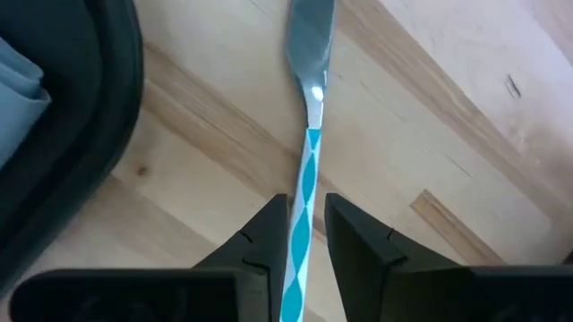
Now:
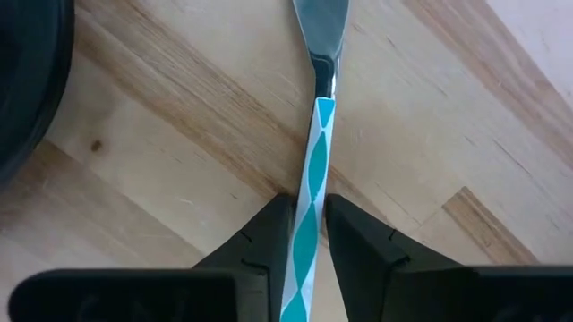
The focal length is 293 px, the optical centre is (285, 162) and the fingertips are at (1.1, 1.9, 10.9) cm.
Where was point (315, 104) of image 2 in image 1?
[306, 132]
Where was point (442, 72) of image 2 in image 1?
[402, 105]
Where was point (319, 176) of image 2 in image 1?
[310, 186]
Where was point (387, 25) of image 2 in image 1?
[360, 73]
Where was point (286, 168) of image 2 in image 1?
[287, 180]
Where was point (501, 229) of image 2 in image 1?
[456, 221]
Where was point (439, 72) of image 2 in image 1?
[400, 106]
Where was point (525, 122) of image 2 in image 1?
[464, 138]
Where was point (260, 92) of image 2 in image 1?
[267, 123]
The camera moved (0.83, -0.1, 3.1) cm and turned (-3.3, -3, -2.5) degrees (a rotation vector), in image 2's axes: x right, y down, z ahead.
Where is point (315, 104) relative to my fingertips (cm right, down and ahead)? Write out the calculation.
In image 1: (306, 132)
Lens distortion: small
Without the rotation = (306, 132) rotated by (3.3, 3, 2.5) degrees = (323, 116)
Parallax in y = 116 - 104 = 12 px
Pixels from centre = 116 - 162 = -46 px
Depth = (focal length * move down - pixels from centre * move ahead) / parallax = (293 * (-0.1) - (-46) * 3.1) / 12 = (-29.3 - (-142.6)) / 12 = 113.3 / 12 = 9.4 cm
Right of the camera = (x - centre x) * depth / focal length = (315 - 285) * 9.4 / 293 = 1.0 cm
Down from the camera = (y - centre y) * depth / focal length = (104 - 162) * 9.4 / 293 = -1.9 cm
From the fingertips = (right, down, depth) - fingertips = (1.0, -1.9, 9.4) - (1.1, 1.9, 10.9) = (-0.1, -3.8, -1.5) cm
Is that point where the fingertips would close? no
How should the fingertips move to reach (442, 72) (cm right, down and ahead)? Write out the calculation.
In image 1: (402, 105)
Lens distortion: small
Without the rotation = (402, 105) rotated by (3.3, 3, 2.5) degrees = (425, 91)
Parallax in y = 91 - 72 = 19 px
Pixels from centre = 91 - 162 = -71 px
Depth = (focal length * move down - pixels from centre * move ahead) / parallax = (293 * (-0.1) - (-71) * 3.1) / 19 = (-29.3 - (-220.1)) / 19 = 190.8 / 19 = 10.0 cm
Right of the camera = (x - centre x) * depth / focal length = (442 - 285) * 10.0 / 293 = 5.4 cm
Down from the camera = (y - centre y) * depth / focal length = (72 - 162) * 10.0 / 293 = -3.1 cm
From the fingertips = (right, down, depth) - fingertips = (5.4, -3.1, 10.0) - (1.1, 1.9, 10.9) = (4.3, -5.0, -0.9) cm
Is that point where the fingertips would close? no
